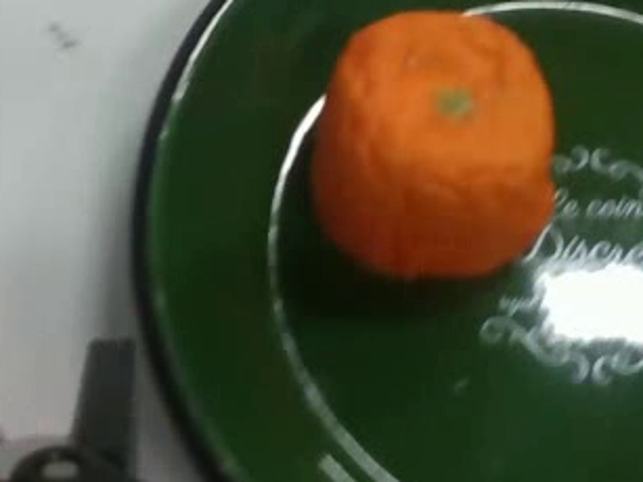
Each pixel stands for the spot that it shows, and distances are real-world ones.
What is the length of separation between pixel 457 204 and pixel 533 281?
0.046 metres

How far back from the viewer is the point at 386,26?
1.018 ft

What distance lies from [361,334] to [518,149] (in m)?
0.064

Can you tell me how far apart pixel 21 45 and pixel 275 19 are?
76 millimetres

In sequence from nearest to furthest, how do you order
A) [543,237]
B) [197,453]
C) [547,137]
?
[197,453] < [547,137] < [543,237]

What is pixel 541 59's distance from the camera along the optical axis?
356mm

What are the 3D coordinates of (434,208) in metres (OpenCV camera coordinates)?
(0.026, -0.008, 0.300)

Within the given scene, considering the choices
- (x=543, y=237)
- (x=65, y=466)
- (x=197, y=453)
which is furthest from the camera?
(x=543, y=237)

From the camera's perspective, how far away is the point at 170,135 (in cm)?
30.8

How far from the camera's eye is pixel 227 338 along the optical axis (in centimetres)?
30.9

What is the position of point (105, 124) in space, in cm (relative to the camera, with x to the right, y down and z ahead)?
(-5.9, -3.2, 34.5)

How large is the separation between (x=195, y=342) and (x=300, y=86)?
0.083 meters

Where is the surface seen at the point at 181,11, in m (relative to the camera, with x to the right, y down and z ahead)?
(-0.040, -0.066, 0.359)

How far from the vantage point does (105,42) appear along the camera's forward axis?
1.164 feet

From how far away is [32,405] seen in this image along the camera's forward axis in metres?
0.317

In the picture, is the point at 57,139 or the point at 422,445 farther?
the point at 57,139

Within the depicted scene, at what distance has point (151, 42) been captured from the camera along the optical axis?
35.5 centimetres

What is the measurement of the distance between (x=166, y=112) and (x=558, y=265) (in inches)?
4.30

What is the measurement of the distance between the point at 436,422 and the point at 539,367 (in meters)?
0.030

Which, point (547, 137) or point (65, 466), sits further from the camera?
point (547, 137)

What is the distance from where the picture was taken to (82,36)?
1.165 ft

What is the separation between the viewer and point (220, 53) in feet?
1.051

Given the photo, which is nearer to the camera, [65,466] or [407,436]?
[65,466]
